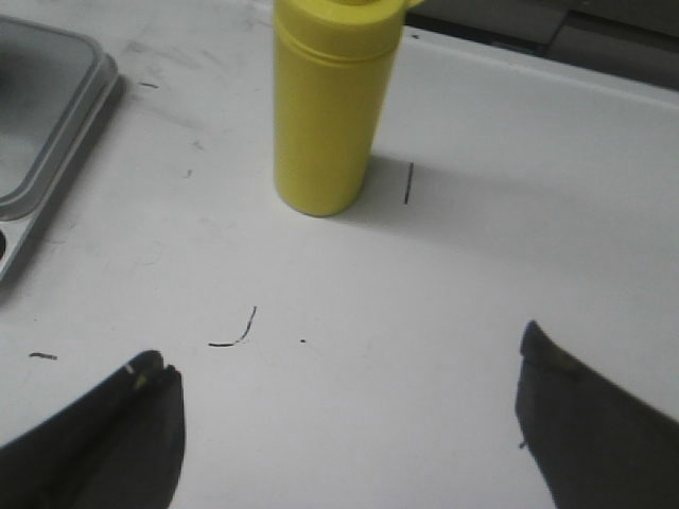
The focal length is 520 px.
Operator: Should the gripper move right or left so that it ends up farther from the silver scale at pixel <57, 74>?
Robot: Right
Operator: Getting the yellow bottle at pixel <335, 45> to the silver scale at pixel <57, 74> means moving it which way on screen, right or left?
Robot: Left
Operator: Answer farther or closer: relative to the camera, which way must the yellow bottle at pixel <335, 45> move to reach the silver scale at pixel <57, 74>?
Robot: Farther
